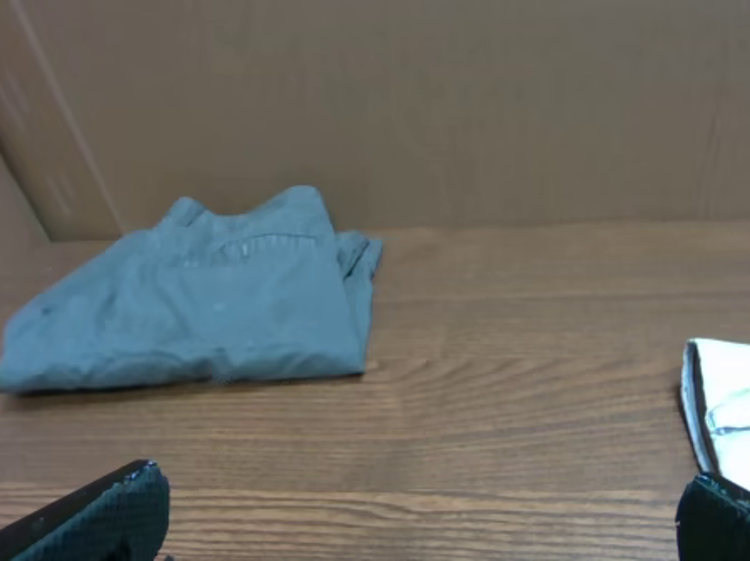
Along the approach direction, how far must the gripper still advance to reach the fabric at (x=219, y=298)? The fabric at (x=219, y=298): 0.325 m.
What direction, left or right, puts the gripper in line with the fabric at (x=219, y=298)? I'd say left.
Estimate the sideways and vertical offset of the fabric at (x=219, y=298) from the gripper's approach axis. Go 0.169 m left and 0.118 m down.
